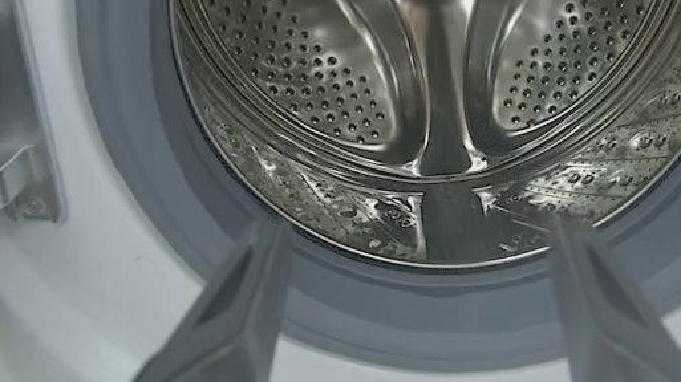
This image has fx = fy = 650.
> am i right that the drum at <452, 3> is further from camera than the point at <151, 333>
Yes
> the depth at the point at <84, 349>? In inches, please.
14.3 in
> From this vantage point, how far off is the point at <120, 259>? In inches, please.
13.7 in
> From the camera, how far is the point at <52, 265>? In inches, please.
13.8 in
> the point at <102, 272> or the point at <498, 117> nearer to camera
The point at <102, 272>
> Give the depth of the point at <81, 380> relative to the camera. In inches, please.
14.3 in
